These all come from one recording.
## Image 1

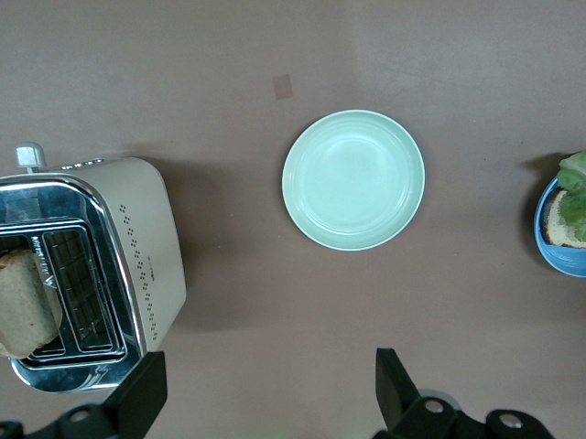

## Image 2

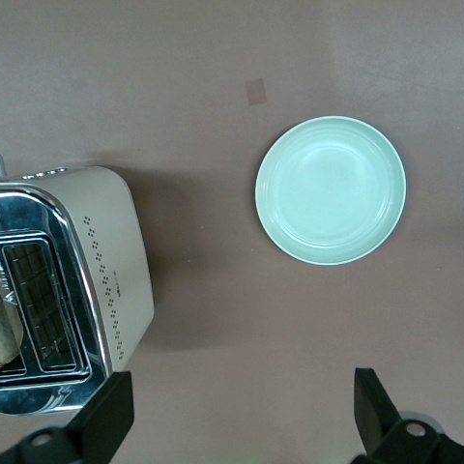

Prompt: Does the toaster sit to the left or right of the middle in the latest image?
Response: left

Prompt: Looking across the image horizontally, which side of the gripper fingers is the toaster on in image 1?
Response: left

